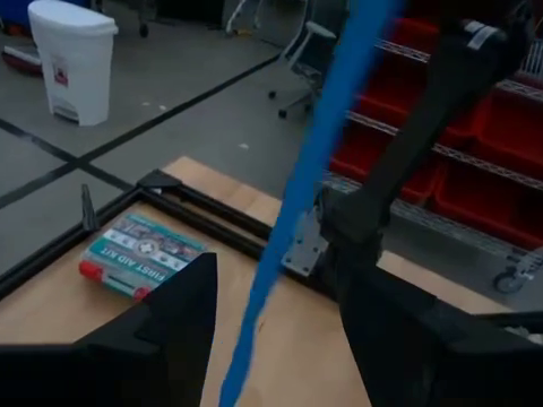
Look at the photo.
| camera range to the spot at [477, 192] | 1.9 m. |
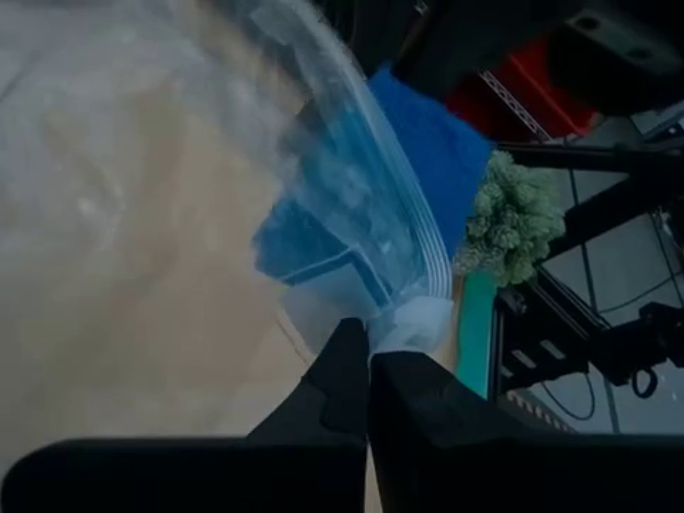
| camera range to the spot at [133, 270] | 0.3 m. |
